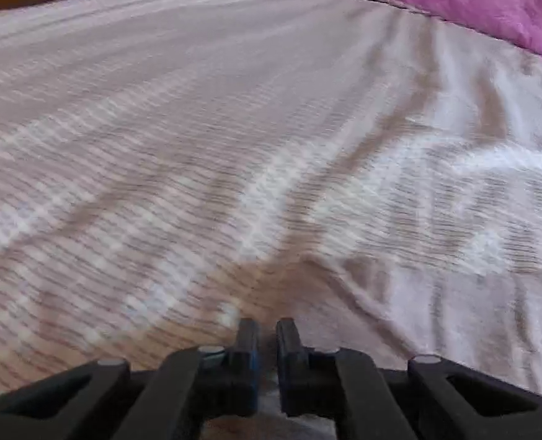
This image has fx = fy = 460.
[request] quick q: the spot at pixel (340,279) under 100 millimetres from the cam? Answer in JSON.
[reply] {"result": false}
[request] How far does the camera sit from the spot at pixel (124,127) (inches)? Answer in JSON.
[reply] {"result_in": 11.8}
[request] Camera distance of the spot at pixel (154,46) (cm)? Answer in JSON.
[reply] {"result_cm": 46.5}
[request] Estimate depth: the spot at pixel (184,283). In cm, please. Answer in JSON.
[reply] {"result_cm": 19.2}
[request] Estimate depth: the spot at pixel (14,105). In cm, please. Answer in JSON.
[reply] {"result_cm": 29.4}
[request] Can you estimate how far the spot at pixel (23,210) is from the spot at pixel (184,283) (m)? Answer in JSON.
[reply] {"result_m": 0.095}
